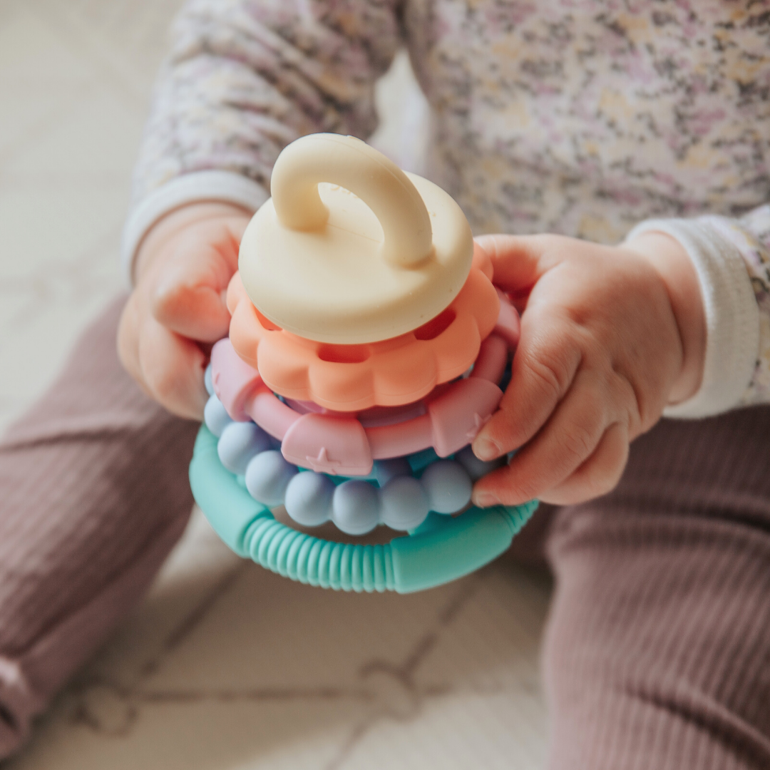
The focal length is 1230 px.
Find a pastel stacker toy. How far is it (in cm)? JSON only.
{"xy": [356, 377], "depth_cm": 31.6}
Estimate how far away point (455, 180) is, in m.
0.522
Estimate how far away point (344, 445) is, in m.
0.322
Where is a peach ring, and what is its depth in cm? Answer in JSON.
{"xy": [371, 359], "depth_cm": 31.9}
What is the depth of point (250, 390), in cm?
33.8
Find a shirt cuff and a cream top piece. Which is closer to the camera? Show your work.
Shirt cuff: at (719, 315), depth ≈ 38.8 cm
Cream top piece: at (352, 244), depth ≈ 31.6 cm
Compare the depths: 31.6 < 38.8
Closer: cream top piece
